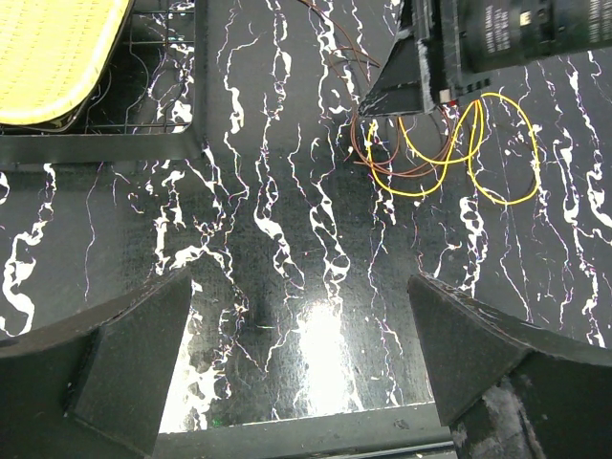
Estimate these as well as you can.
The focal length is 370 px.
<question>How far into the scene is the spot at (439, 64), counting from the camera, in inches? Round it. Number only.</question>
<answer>11</answer>
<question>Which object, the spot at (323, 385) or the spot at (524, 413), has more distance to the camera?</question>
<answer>spot at (323, 385)</answer>
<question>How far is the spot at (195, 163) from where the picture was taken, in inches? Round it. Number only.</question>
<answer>14</answer>
